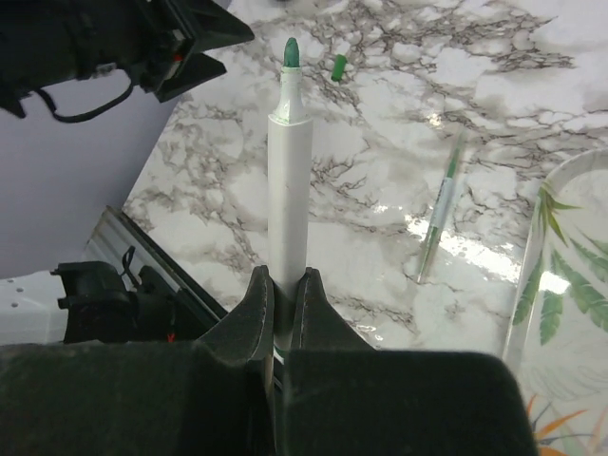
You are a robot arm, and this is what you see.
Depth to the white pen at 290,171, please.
10.4cm.
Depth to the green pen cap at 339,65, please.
46.3cm.
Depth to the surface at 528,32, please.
34.7cm.
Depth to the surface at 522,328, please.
28.1cm.
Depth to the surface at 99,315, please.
39.4cm.
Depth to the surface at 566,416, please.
25.7cm.
